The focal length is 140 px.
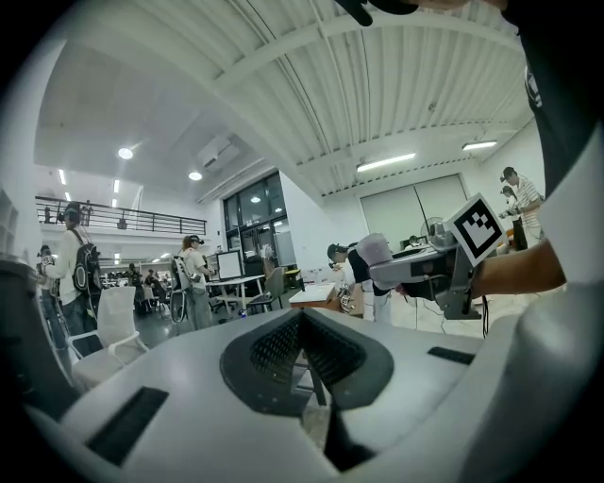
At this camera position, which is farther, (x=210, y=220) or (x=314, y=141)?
(x=210, y=220)

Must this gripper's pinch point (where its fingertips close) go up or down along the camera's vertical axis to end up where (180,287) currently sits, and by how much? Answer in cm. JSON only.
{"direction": "down", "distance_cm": 60.6}

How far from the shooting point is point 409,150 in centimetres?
223.0

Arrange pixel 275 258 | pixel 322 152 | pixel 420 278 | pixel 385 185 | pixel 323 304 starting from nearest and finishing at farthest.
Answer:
pixel 420 278, pixel 323 304, pixel 322 152, pixel 385 185, pixel 275 258

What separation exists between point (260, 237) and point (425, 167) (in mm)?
6336

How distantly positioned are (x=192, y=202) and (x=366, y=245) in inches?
315.29

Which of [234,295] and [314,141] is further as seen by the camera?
[234,295]

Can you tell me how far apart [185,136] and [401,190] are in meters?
7.142

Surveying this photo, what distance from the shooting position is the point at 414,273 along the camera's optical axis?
0.143 metres

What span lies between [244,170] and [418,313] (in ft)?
22.152

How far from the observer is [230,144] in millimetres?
4284

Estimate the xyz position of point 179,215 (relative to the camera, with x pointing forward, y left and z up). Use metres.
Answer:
(5.186, 5.385, 1.066)

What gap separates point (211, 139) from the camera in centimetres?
392.2

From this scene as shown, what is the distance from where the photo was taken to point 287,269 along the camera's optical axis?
16.434 ft

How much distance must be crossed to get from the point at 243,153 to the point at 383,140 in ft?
16.765

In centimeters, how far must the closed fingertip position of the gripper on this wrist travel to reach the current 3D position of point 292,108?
203.8

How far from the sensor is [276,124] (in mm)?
1541

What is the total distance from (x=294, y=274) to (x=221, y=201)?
5.191 meters

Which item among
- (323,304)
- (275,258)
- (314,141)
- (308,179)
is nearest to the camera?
(323,304)

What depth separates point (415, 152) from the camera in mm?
2015

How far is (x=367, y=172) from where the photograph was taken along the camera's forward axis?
3.201 m

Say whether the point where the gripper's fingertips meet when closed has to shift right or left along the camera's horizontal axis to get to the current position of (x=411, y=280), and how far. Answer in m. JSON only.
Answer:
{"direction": "right", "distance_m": 0.131}

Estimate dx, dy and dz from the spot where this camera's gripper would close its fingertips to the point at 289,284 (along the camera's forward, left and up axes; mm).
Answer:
(4072, 338, -1321)

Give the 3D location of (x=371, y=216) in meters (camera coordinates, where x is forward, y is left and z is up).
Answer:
(3.847, -2.073, 0.666)

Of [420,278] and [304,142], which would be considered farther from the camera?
[304,142]

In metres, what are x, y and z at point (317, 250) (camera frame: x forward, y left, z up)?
(4.355, -0.540, -0.347)

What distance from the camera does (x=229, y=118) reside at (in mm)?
1061
